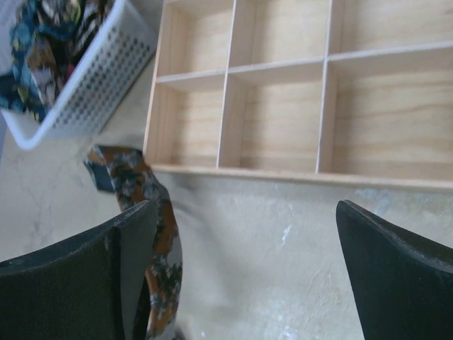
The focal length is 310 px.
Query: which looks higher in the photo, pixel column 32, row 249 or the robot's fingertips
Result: The robot's fingertips
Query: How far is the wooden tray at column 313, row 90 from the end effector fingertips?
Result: 22.5 centimetres
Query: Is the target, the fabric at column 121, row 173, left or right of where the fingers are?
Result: Left
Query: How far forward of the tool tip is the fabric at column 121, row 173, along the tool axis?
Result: 12.4 centimetres
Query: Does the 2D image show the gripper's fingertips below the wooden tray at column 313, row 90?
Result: Yes
